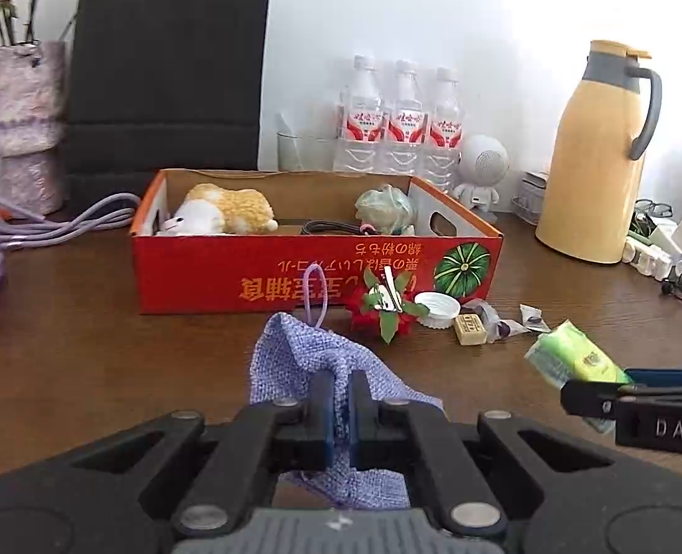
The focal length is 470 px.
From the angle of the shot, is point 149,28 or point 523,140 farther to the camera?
point 523,140

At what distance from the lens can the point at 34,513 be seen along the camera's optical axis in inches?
2.04

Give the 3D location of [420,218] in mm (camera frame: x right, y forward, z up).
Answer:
(101, 583, 74)

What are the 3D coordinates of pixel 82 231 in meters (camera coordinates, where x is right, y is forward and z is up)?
(-0.297, 0.475, 0.051)

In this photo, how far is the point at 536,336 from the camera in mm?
395

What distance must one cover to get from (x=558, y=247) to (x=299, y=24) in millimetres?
484

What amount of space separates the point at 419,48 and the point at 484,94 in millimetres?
133

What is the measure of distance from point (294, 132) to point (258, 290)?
1.185 ft

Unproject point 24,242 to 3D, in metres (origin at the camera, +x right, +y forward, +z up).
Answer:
(-0.365, 0.445, 0.038)

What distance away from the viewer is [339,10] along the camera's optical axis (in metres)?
0.590

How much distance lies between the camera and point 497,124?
70.8 cm

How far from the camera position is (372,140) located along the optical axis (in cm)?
62.9

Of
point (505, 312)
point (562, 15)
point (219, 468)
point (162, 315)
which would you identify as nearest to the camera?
point (219, 468)

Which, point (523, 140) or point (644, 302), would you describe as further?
point (523, 140)

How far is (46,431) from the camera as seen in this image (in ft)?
0.750

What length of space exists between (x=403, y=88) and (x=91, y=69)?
1.395 feet

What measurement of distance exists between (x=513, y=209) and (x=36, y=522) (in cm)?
81.1

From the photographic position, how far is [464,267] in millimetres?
414

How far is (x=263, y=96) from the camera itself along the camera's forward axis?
2.060ft

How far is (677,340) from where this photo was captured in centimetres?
40.4

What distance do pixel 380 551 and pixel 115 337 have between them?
0.328 metres

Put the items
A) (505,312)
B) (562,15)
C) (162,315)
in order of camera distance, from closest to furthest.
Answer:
1. (162,315)
2. (505,312)
3. (562,15)

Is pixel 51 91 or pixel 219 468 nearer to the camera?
pixel 219 468
